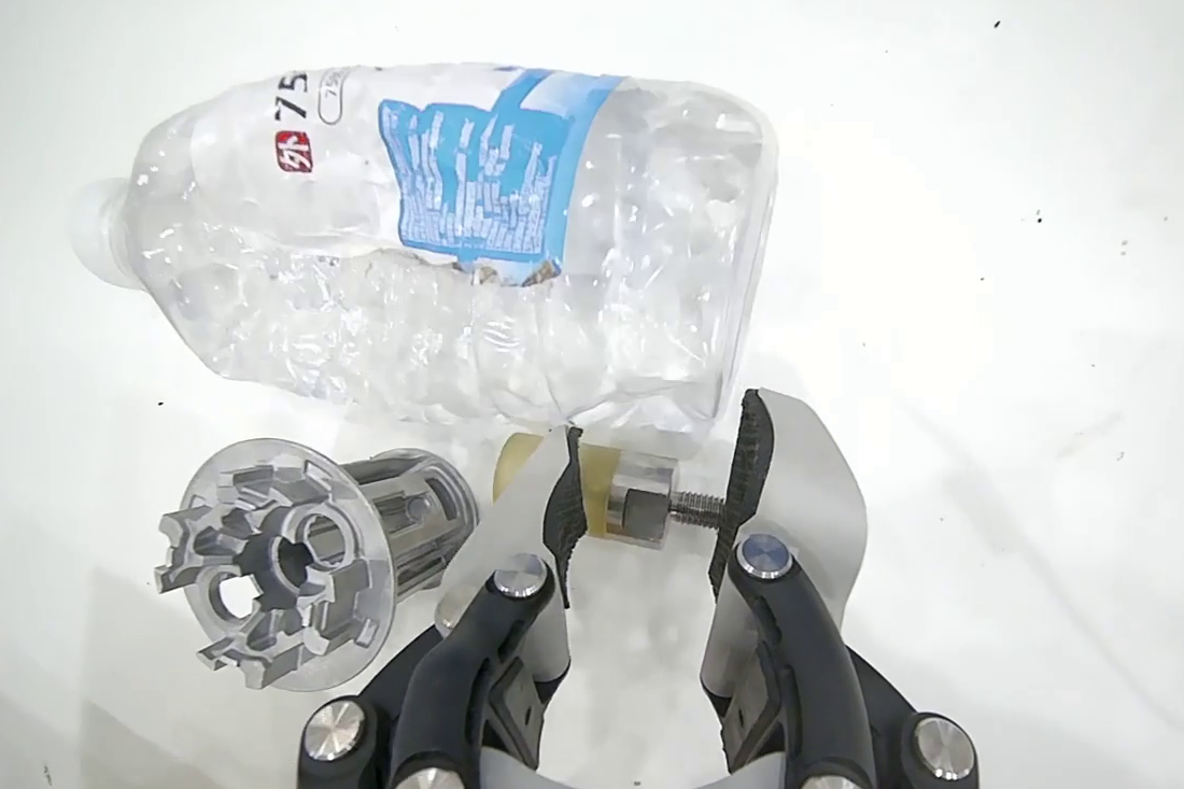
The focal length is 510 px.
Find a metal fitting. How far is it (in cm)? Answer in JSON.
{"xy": [322, 544], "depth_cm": 10.7}
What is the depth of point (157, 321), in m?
0.167
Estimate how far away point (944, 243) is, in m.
0.125
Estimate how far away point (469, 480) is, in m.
0.156
